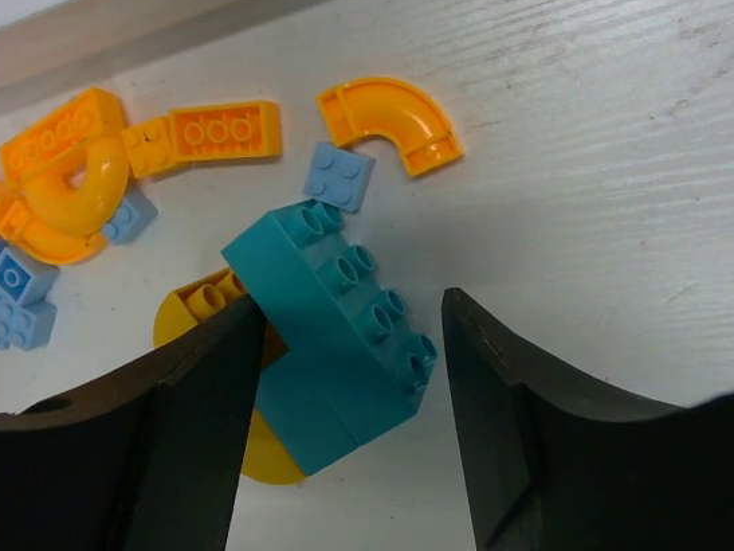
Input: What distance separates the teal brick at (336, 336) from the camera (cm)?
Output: The camera is 13.3 cm from the teal brick at (336, 336).
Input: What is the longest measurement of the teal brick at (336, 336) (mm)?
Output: Probably 62 mm.
